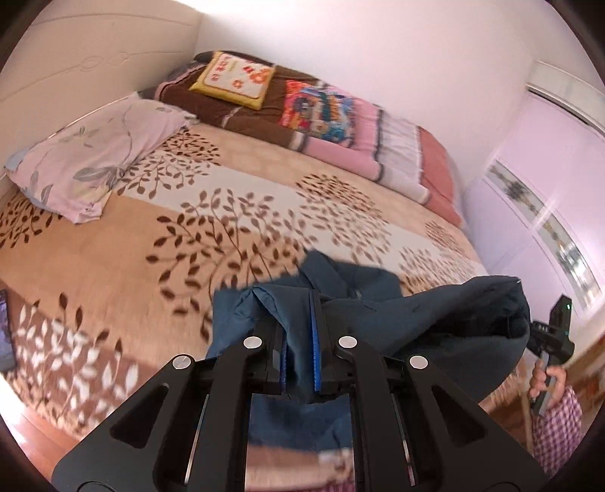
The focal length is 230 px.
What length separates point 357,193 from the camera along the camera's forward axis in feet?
2.883

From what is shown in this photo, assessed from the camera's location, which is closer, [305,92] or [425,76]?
[305,92]

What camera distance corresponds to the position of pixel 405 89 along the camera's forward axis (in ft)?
4.053

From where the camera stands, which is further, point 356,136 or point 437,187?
point 437,187

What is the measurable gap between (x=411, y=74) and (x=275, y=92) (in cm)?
99.9

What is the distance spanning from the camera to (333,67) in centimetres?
116.4

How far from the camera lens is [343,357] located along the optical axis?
7.2cm

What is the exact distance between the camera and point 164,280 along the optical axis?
0.347 metres

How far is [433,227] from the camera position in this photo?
101.8 centimetres

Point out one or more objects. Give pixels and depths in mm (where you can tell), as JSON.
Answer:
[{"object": "bed", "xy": [227, 211], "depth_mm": 524}, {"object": "dark blue padded jacket", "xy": [378, 303]}, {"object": "wardrobe", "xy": [548, 211]}, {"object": "pale floral pillow", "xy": [95, 158]}]

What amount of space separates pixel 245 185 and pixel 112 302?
0.460 metres

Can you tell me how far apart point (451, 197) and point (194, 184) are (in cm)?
153.7

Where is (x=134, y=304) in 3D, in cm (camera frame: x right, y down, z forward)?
(-26.5, 10.0, 29.2)

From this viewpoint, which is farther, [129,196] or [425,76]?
[425,76]

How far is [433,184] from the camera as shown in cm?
125.7

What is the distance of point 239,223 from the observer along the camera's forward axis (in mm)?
513

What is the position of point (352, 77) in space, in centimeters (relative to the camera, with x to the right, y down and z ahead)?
(35.0, -107.7, 120.7)

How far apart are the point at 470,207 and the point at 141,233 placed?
249.1cm
